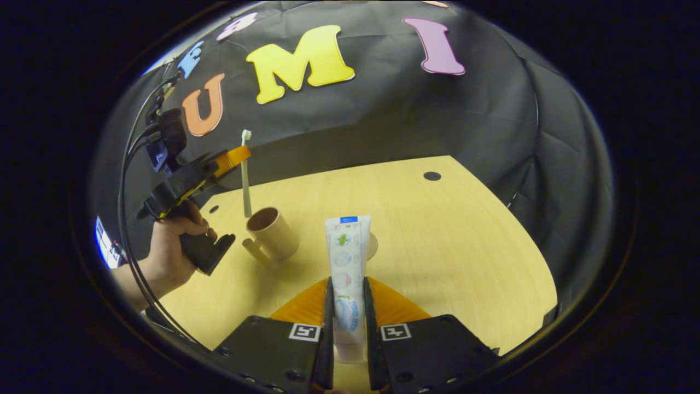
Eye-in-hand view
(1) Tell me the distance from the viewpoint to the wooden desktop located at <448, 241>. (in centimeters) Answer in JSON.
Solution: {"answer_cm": 27.9}
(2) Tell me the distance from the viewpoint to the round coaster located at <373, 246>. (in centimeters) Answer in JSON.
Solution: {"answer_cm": 30.7}
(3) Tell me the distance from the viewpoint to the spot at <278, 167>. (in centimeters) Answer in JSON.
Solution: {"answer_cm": 59.4}
